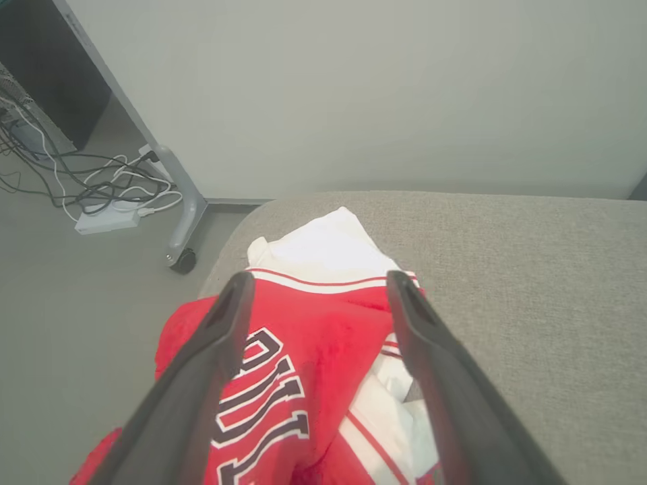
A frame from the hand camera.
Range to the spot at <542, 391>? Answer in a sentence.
It's roughly 204 millimetres from the lens.
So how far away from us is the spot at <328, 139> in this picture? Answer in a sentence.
Its depth is about 624 millimetres.
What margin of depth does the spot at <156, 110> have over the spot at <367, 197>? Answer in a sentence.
I'd say 272 millimetres.
